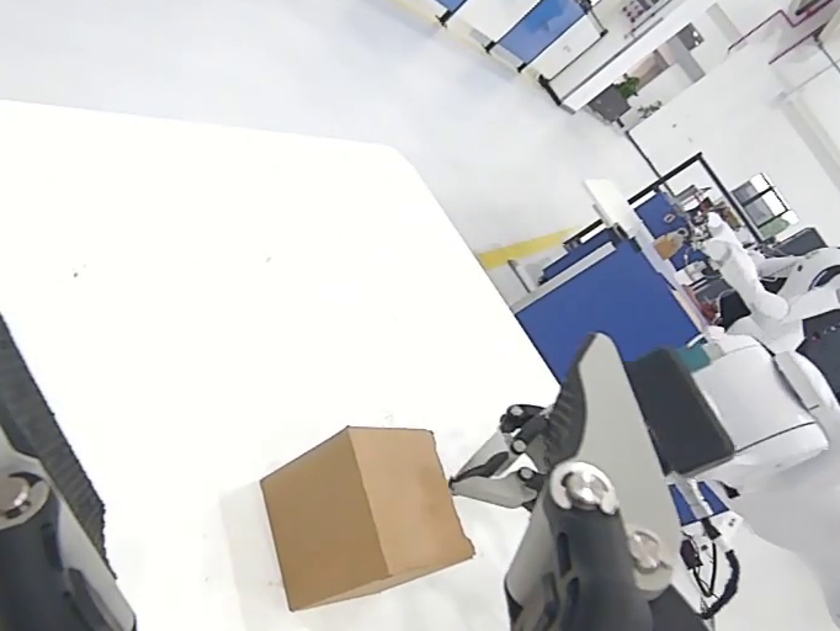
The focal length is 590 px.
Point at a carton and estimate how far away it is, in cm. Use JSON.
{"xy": [362, 513], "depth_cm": 31.4}
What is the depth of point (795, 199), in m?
5.817
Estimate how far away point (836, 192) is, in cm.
561.8
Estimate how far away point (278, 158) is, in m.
0.598
